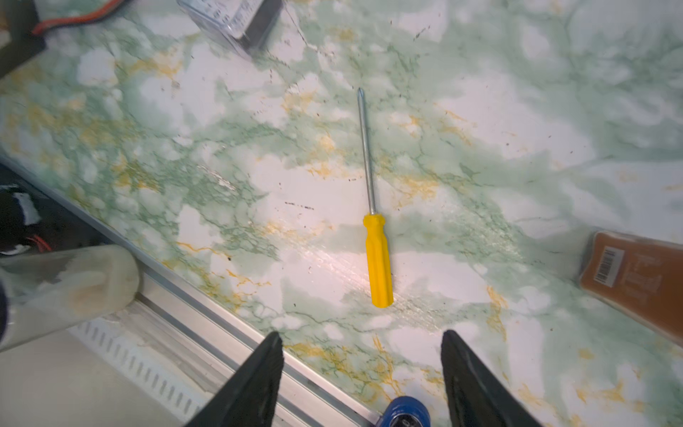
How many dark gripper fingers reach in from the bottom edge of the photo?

Two

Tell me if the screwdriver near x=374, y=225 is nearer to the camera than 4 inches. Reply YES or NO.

NO.

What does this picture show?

A screwdriver with a yellow handle lies on a green, white and gold marbled surface, with dark gripper fingers at the bottom and several other objects around the edges.

